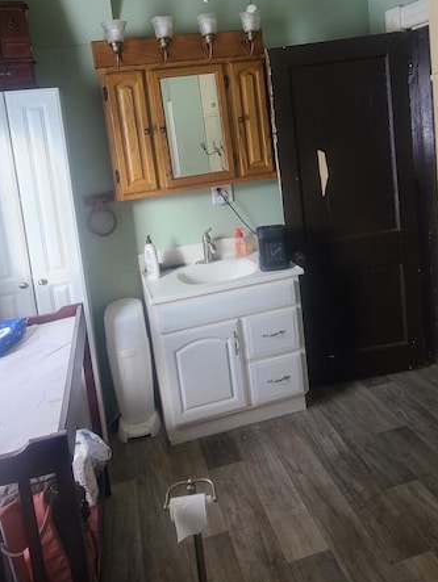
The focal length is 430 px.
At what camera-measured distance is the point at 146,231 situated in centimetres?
237

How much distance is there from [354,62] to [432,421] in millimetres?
1795

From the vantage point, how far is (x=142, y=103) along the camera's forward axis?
2.02 metres

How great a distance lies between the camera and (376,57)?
80.9 inches

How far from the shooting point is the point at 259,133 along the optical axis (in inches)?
86.9

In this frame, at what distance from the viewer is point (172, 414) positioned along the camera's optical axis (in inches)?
89.4

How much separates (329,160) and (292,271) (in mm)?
618

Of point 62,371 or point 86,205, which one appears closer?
point 62,371

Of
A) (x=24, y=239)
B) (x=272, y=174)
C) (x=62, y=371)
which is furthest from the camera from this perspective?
(x=272, y=174)

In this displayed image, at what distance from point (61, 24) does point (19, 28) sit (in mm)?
259

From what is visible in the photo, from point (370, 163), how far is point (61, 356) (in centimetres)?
176

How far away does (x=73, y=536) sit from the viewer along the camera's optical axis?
48.3 inches

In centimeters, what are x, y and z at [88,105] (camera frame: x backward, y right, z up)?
(-208, -68, 97)

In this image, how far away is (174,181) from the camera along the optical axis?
218cm

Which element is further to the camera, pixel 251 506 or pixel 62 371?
pixel 251 506

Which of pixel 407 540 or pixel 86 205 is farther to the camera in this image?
pixel 86 205

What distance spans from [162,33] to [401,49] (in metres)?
1.25

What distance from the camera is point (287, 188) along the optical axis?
7.28 feet

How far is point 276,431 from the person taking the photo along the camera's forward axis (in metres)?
2.36

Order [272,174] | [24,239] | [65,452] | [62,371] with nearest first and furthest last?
[65,452], [62,371], [24,239], [272,174]

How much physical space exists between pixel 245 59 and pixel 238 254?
3.47 feet

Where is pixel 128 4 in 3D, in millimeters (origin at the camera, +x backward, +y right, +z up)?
(-2000, -479, 1511)

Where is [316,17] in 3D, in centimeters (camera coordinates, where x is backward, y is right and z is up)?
(-227, 58, 161)
